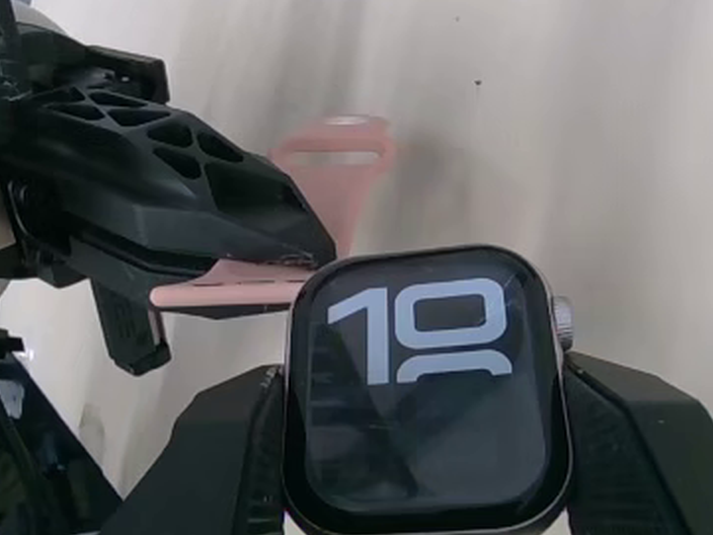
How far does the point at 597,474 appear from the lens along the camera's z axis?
83mm

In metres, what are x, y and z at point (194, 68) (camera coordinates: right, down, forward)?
(-0.076, -0.093, 0.368)

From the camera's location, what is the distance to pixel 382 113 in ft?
0.812

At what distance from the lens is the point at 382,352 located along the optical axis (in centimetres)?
9.5

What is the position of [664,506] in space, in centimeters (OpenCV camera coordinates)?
(2.6, 2.0, 6.5)

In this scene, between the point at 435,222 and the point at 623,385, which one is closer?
the point at 623,385

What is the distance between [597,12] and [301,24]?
136 mm

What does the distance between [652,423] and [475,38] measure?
16.3 centimetres

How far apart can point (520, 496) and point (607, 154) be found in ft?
0.376

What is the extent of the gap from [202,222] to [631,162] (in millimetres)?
101

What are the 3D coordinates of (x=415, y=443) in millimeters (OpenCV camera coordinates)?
(7, 20, 88)

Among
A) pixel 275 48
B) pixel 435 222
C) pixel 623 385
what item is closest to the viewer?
pixel 623 385

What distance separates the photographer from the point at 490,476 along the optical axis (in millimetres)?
84

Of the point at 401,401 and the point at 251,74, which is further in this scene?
the point at 251,74

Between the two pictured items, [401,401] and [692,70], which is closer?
[401,401]

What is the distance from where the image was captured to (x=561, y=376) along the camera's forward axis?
93mm

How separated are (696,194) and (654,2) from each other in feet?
0.145

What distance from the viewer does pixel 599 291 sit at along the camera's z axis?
0.176 m

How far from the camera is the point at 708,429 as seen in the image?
0.073 m

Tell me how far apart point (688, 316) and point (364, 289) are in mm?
89

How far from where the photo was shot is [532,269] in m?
0.100

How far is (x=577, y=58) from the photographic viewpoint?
188mm

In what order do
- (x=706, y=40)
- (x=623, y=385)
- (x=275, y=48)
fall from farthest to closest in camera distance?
(x=275, y=48) → (x=706, y=40) → (x=623, y=385)
